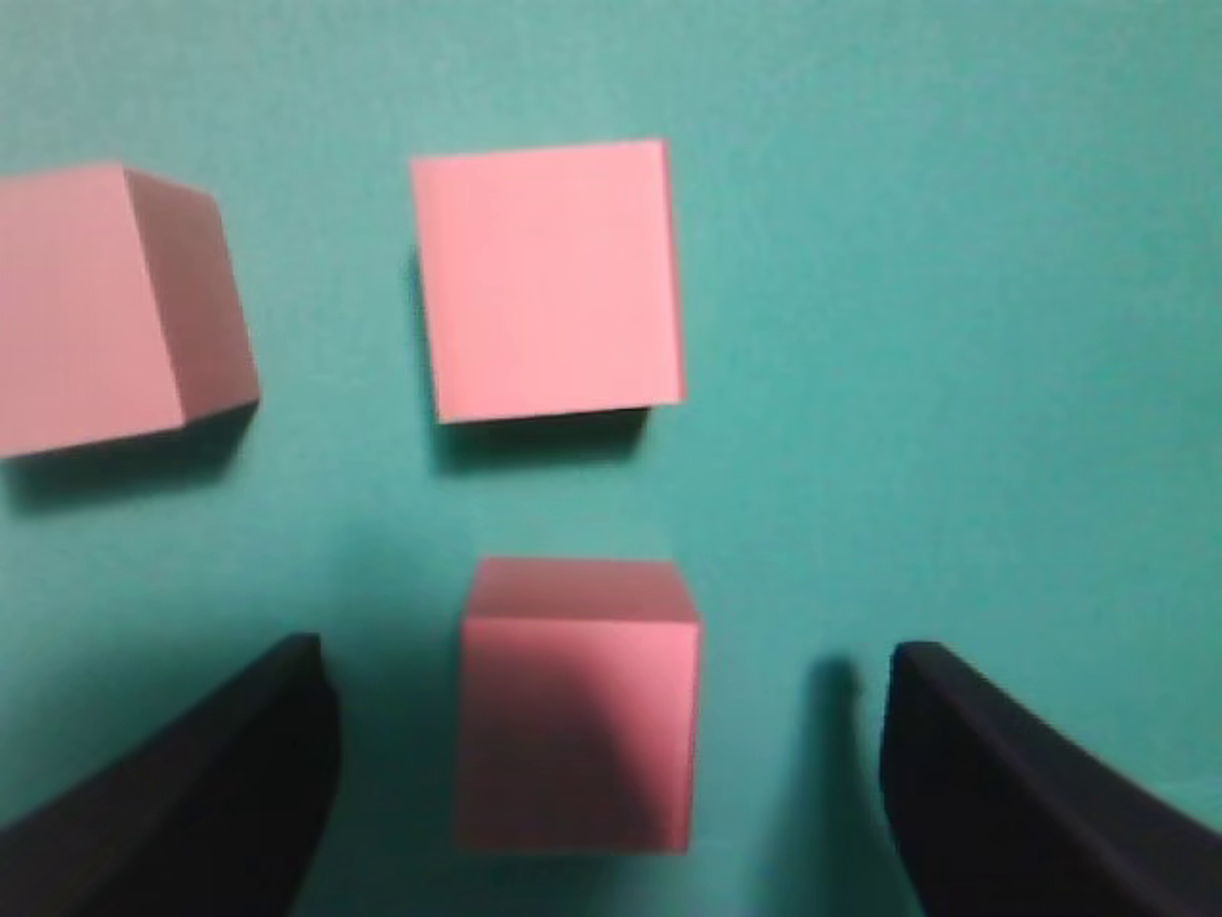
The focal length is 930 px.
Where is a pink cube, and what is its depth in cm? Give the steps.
Location: (579, 648)
Opposite edges: (574, 851), (583, 560)
Apparent span = √((583 - 574)² + (851 - 560)²) = 291 px
Real span ≈ 3.9 cm
Distance from the camera = focal length · real span / apparent span = 930 · 3.9 / 291 = 12.5 cm
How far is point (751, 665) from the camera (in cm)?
14.9
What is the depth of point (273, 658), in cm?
10.6
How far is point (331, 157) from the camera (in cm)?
13.4
